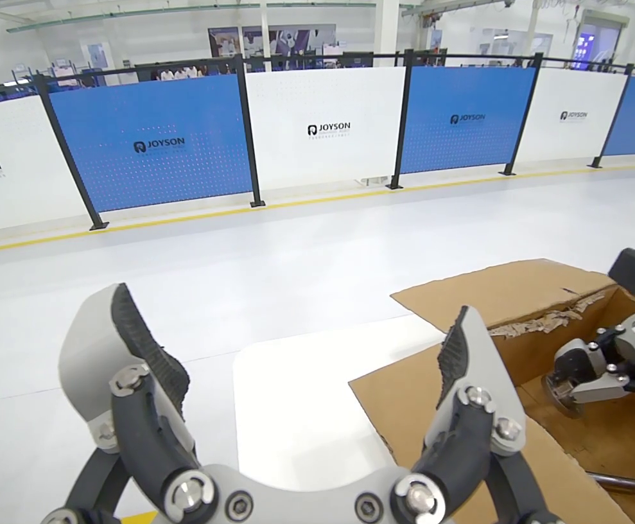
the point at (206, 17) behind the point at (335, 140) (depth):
4.19 m
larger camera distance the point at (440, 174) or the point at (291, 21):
the point at (291, 21)
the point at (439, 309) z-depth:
0.38 m
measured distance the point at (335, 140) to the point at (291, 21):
6.88 m
